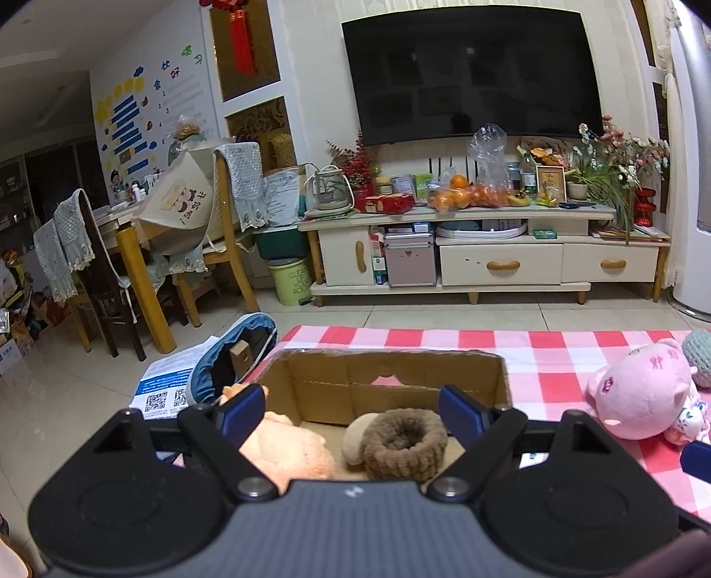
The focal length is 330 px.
the cardboard box at x=391, y=369 distance from the orange plush at x=289, y=449	12.1 cm
the spot at pixel x=141, y=238 distance from the red-checked worktop at x=551, y=356	142.2 cm
the spot at pixel x=606, y=383 distance from the spot at pixel x=189, y=336	159.0 cm
the spot at pixel x=562, y=325 distance from the spot at pixel x=412, y=40	128.8 cm
the spot at pixel x=106, y=325 distance from the spot at pixel x=117, y=237	52.1 cm
the red-checked worktop at x=551, y=356 z-depth	35.0 cm
